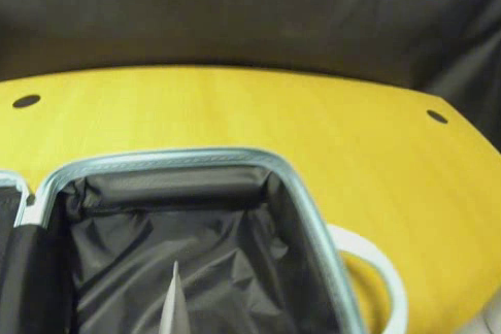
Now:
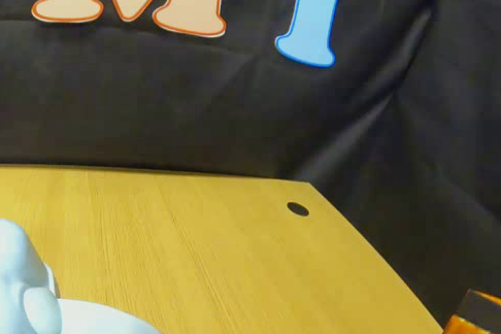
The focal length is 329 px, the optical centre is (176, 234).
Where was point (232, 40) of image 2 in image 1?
out of view
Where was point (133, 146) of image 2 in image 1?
[278, 51]
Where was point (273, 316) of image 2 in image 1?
[425, 208]
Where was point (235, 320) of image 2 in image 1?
[394, 205]
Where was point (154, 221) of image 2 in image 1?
[309, 115]
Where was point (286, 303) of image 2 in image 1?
[434, 199]
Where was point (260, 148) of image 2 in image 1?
[394, 62]
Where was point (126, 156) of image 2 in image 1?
[271, 60]
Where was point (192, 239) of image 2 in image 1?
[346, 133]
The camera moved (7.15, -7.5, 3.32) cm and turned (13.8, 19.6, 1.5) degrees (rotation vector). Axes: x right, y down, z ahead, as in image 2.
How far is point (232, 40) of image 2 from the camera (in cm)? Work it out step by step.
In image 1: out of view, so can't triangulate
Estimated depth ≈ 50.8 cm
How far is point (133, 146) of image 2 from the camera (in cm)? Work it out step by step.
In image 1: (278, 51)
Lens distortion: too large to triangulate
Estimated depth ≈ 63.4 cm
